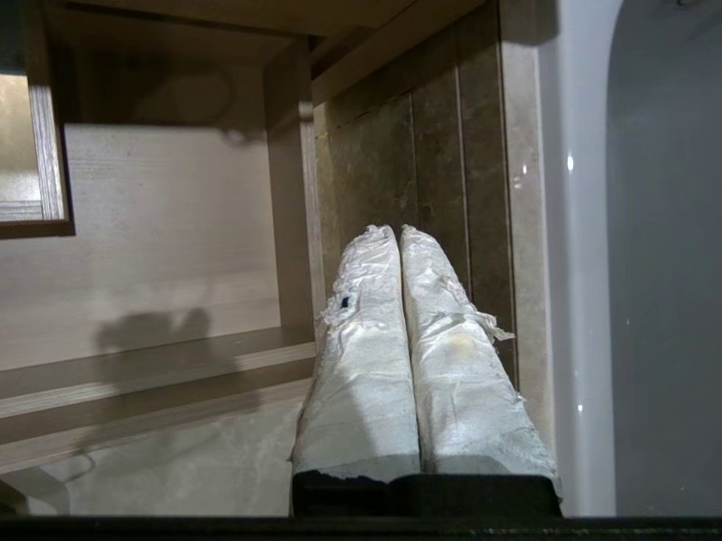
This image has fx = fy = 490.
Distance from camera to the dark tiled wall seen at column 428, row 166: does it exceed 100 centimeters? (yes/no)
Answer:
no
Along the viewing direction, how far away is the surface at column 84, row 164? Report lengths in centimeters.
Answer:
I'd estimate 55.8 centimeters.
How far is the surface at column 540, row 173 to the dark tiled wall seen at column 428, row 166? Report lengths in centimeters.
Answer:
Roughly 12.8 centimeters.
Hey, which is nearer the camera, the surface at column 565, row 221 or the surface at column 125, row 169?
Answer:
The surface at column 565, row 221 is the nearer one.
